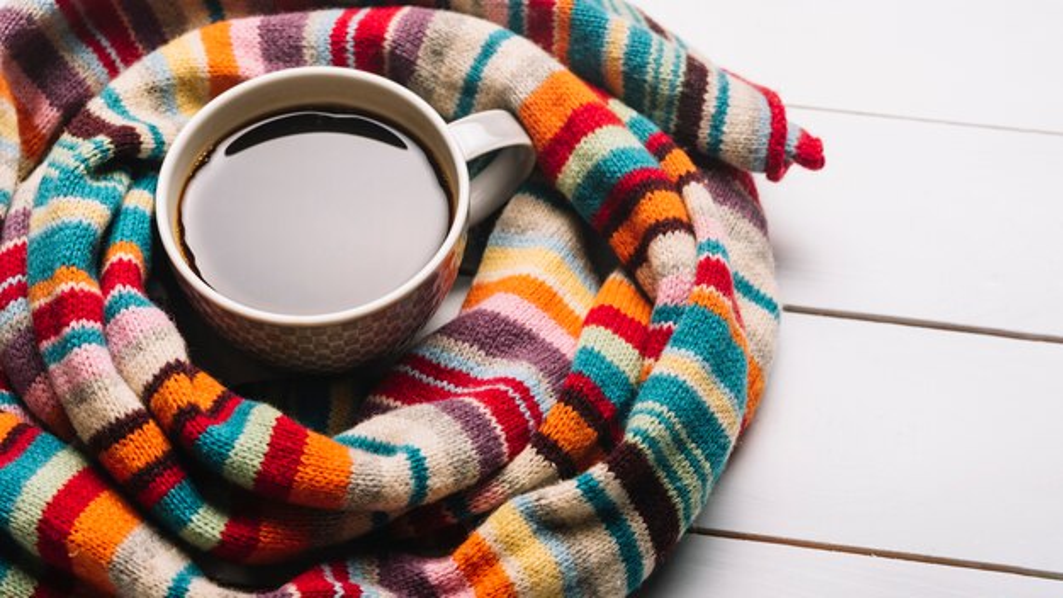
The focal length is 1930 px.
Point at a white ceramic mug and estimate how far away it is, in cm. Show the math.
Position in the image: (389, 308)
Endpoints: (185, 291), (522, 128)
Size in the image = √((522 - 185)² + (291 - 128)²) = 374 px
Real size ≈ 13.0 cm
Depth = focal length · real size / size in the image = 1930 · 13.0 / 374 = 67.1 cm
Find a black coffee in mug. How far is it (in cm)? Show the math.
Position in the image: (314, 213)
Endpoints: (179, 226), (450, 192)
Size in the image = √((450 - 179)² + (226 - 192)²) = 273 px
Real size ≈ 9.7 cm
Depth = focal length · real size / size in the image = 1930 · 9.7 / 273 = 68.6 cm
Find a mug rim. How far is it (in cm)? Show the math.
Position in the image: (308, 318)
Endpoints: (155, 213), (467, 186)
Size in the image = √((467 - 155)² + (213 - 186)²) = 313 px
Real size ≈ 10.6 cm
Depth = focal length · real size / size in the image = 1930 · 10.6 / 313 = 65.4 cm
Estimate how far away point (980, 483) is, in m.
0.723
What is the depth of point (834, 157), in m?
0.784
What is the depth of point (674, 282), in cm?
68.4
